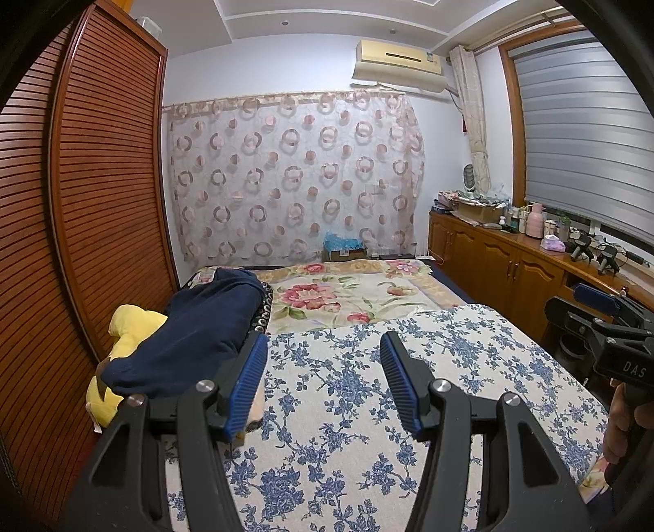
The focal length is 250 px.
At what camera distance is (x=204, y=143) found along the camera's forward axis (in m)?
1.753

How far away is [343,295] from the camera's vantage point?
121.9 centimetres

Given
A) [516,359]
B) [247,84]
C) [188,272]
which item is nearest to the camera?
[516,359]

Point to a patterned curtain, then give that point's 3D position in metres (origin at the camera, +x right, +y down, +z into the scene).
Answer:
[294,176], at (-0.251, -0.792, 1.988)

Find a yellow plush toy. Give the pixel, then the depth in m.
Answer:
(131, 327), 0.474 m

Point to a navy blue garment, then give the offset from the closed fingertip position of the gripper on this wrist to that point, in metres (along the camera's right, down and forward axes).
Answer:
(196, 327), offset (-0.188, 0.048, 0.199)

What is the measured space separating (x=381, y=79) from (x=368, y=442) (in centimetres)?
240.2

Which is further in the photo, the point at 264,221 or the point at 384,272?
the point at 264,221

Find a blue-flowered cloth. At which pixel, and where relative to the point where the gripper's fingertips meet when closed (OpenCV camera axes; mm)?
(368,409), offset (60, 155, 176)

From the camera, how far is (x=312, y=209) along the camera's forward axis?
6.899 ft

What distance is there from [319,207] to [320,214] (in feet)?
0.190

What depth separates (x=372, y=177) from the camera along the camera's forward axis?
2.054 m

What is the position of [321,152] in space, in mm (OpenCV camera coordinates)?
(-33, -993, 1946)

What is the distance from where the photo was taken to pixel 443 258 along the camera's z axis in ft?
6.899

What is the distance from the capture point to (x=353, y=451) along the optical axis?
245mm

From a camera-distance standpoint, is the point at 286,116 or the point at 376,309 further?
the point at 286,116

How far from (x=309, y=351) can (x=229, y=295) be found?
169mm

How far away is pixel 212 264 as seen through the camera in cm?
212.9

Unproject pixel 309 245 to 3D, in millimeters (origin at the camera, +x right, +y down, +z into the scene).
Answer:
(-139, -231, 2204)

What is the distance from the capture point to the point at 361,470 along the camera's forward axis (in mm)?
219

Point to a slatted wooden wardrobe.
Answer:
(82, 205)

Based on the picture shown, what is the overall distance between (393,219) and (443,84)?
1455mm
